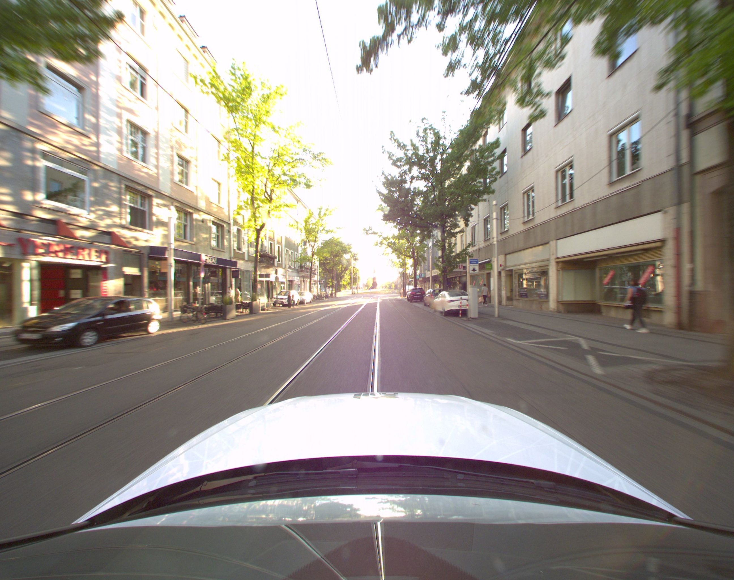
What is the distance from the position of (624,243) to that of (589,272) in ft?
14.9

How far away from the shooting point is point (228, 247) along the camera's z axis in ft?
82.4

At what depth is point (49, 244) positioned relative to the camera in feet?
37.5

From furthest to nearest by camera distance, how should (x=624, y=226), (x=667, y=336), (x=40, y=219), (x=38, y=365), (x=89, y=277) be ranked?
(x=89, y=277)
(x=40, y=219)
(x=624, y=226)
(x=667, y=336)
(x=38, y=365)

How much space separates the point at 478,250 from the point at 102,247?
26130mm

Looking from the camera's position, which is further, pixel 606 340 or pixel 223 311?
pixel 223 311

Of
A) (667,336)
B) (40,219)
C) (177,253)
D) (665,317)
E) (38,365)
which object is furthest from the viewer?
(177,253)

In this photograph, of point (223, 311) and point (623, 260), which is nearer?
point (623, 260)

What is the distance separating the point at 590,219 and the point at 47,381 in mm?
17488

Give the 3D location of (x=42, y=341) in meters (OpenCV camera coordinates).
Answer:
(-9.12, 1.45, 7.59)

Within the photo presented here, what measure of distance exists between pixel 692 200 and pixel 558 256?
20.5 feet

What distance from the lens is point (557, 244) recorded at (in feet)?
46.8

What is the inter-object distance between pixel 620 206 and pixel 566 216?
307 centimetres

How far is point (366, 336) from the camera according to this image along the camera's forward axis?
907 centimetres

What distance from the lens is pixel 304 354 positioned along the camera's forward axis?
6631 millimetres

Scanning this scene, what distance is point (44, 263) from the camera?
1221cm

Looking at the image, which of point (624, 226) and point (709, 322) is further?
point (624, 226)

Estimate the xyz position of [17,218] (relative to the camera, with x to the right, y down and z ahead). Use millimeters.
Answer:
(-13453, -2607, 10405)

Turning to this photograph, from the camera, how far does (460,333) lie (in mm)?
9774

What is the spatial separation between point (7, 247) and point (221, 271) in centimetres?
1443

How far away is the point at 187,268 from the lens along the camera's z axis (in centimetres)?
2007

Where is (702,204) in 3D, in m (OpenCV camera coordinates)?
(9.41, -2.37, 7.83)

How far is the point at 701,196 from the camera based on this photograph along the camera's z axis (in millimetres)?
7835
